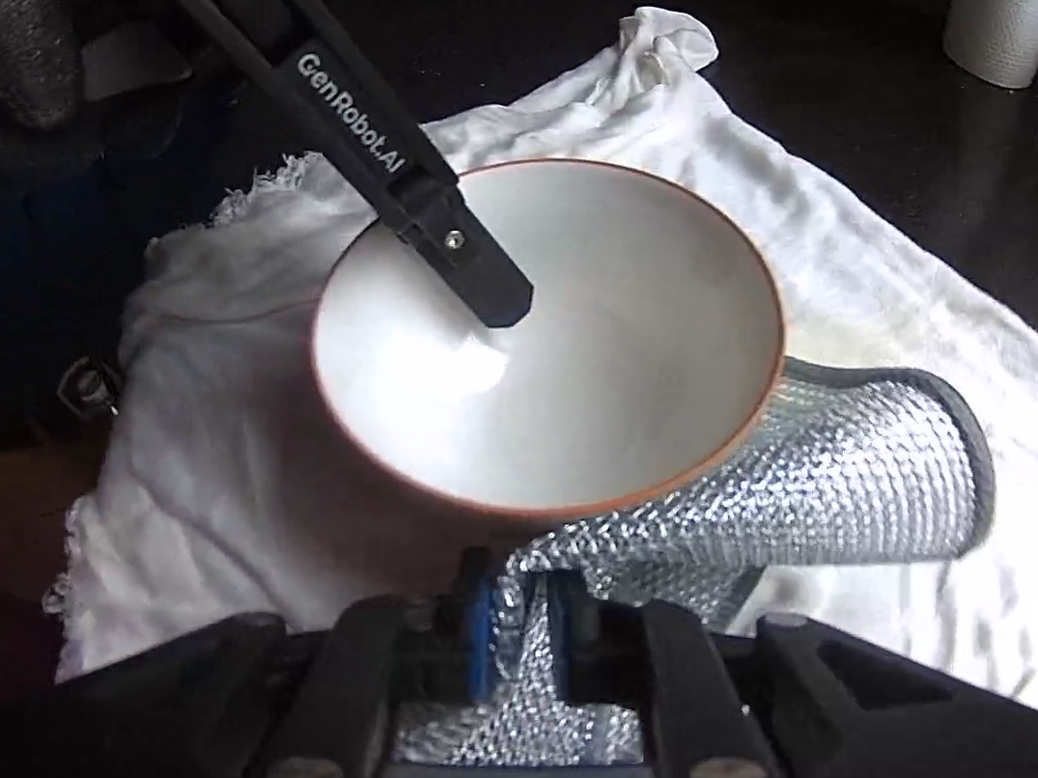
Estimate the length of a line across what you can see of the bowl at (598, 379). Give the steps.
True span ~ 10.3 cm
Edge pixels: (319, 393), (775, 286)
Span in the image = sqrt((775 - 319)**2 + (393 - 286)**2) = 468 px
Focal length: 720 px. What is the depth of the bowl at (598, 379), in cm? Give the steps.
Distance from the camera = focal length * true span / span in the image = 720 * 10.3 / 468 = 15.8 cm
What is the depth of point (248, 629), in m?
0.08
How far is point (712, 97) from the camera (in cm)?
31.8
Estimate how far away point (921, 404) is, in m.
0.14
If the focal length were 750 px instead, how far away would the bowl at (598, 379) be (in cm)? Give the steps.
Distance from the camera = focal length * true span / span in the image = 750 * 10.3 / 468 = 16.5 cm
